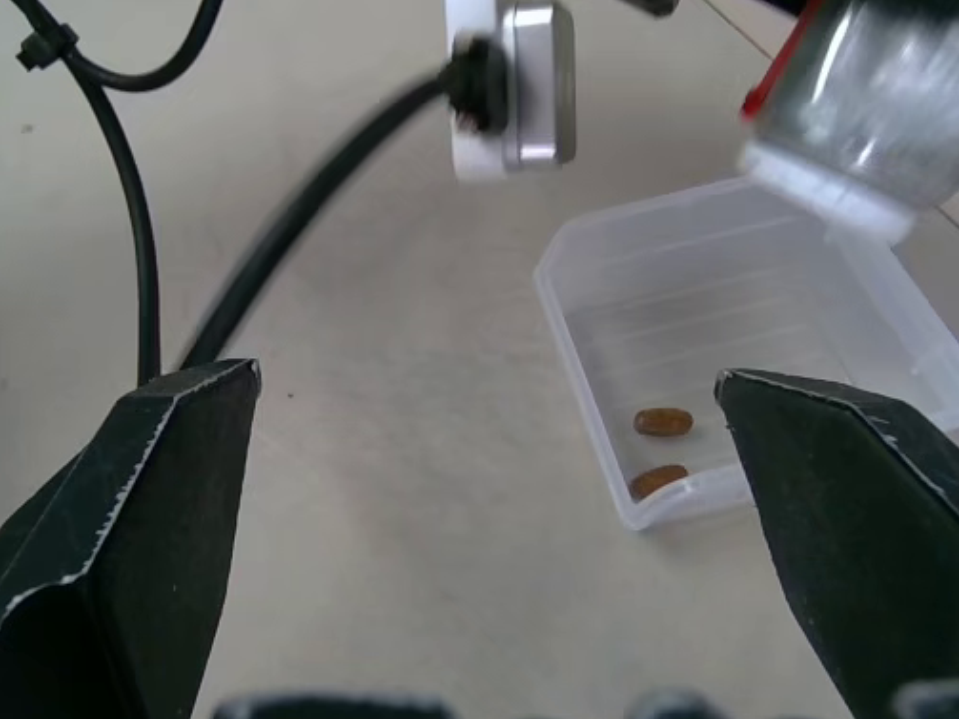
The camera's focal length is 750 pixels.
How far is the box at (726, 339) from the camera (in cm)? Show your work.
Physical size ≈ 12.4 cm
Opposite edges: (574, 393), (910, 274)
Size in the image = √((910 − 574)² + (393 − 274)²) = 356 px
Depth = focal length × physical size / size in the image = 750 × 12.4 / 356 = 26.1 cm
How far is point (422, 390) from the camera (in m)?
0.27
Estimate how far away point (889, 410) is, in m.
0.07
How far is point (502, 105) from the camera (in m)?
0.16
